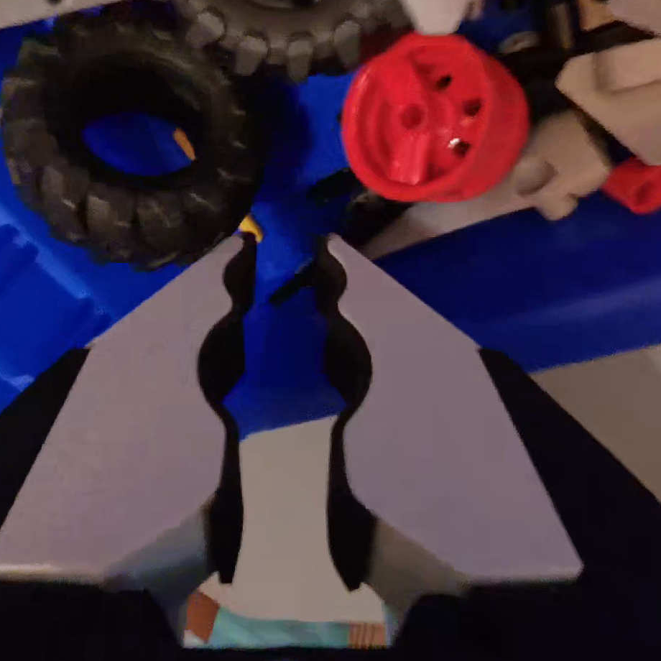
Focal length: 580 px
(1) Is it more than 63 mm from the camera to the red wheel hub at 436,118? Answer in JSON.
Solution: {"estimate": true}
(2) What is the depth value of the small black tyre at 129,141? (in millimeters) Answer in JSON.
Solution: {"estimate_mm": 140}
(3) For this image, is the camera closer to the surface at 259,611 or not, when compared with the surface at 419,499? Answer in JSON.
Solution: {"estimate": false}
